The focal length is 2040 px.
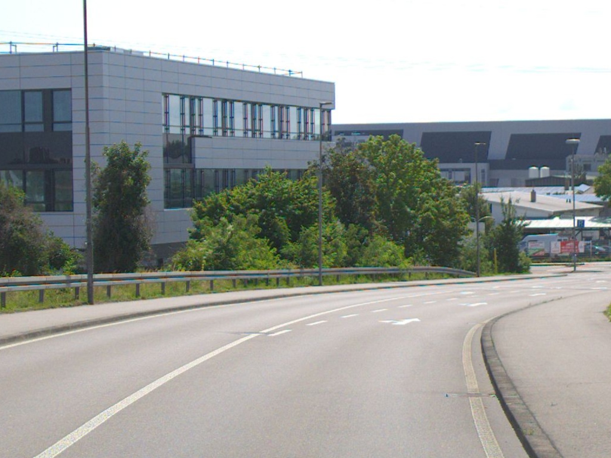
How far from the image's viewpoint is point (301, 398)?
64.7ft

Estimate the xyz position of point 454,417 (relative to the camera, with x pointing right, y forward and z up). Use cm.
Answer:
(128, 1756, -161)

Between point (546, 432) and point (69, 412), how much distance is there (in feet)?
15.0

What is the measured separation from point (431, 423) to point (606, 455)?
11.3 feet

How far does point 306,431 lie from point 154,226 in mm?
55520

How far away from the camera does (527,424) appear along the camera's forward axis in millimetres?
16814

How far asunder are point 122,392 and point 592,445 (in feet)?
23.4

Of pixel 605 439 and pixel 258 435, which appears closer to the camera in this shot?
pixel 605 439

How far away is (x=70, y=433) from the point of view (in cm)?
1563

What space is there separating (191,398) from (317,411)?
1.88 meters

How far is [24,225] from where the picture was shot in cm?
5878

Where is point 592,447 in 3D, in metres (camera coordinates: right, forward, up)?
(1.98, 14.11, -1.50)

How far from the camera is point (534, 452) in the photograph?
47.7 ft

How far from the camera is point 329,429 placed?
16363 mm

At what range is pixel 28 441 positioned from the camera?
15034mm

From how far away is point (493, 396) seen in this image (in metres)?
20.1

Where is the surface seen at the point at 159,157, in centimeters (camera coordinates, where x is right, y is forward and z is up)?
(-511, 7127, 247)

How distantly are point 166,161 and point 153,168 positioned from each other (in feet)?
1.68

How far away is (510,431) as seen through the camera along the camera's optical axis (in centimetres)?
1624
